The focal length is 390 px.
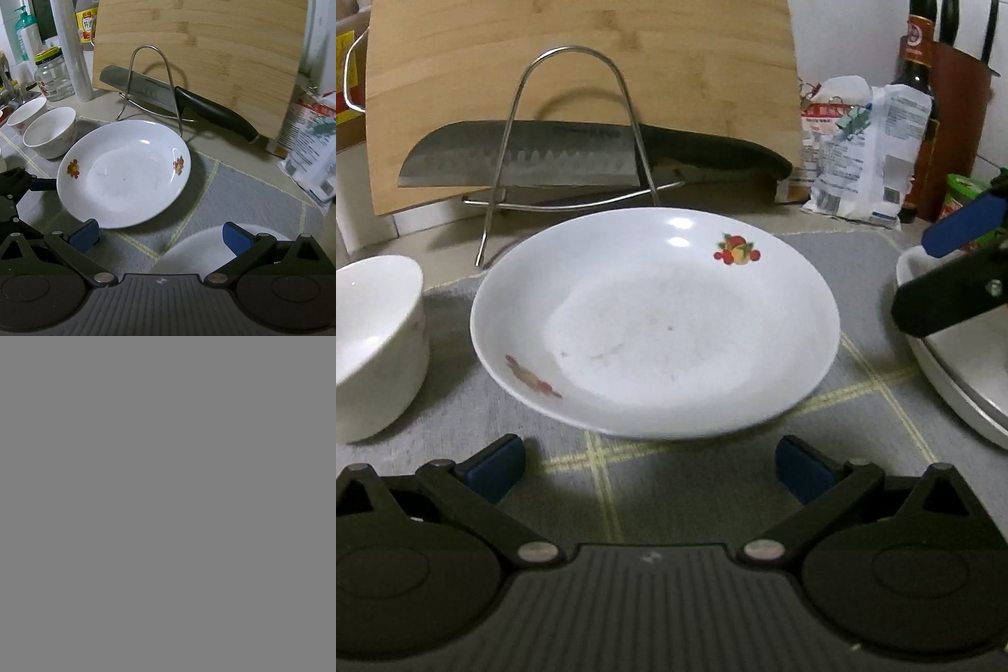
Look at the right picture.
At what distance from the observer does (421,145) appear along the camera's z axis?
201 millimetres

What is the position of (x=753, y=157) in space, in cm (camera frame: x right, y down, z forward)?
(6.3, -13.6, 26.7)

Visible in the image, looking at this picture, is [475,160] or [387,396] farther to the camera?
[475,160]

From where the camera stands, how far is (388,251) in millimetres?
285

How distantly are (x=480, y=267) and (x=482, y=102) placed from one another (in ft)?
0.41

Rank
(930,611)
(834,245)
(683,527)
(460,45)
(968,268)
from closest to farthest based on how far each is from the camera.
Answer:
1. (930,611)
2. (968,268)
3. (683,527)
4. (460,45)
5. (834,245)

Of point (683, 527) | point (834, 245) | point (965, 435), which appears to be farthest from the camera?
point (834, 245)

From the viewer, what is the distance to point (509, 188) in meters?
0.26

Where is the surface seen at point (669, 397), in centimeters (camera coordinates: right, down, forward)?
(-0.1, 2.7, 16.9)

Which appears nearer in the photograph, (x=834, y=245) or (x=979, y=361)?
(x=979, y=361)

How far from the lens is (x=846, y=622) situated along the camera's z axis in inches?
1.53

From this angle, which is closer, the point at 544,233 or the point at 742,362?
the point at 742,362

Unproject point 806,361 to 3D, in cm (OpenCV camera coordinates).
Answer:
(5.9, 1.1, 16.3)

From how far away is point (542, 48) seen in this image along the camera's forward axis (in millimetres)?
209

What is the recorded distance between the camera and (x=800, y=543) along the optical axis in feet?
0.20

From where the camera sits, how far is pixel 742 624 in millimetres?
41

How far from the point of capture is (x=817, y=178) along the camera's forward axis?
33.6 cm

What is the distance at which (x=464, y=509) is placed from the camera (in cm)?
6.7

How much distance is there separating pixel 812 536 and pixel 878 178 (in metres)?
0.36

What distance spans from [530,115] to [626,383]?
7.91 inches

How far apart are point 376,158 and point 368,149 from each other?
0.01m

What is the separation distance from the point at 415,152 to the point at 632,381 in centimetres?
21.9

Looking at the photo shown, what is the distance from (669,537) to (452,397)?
0.12 metres
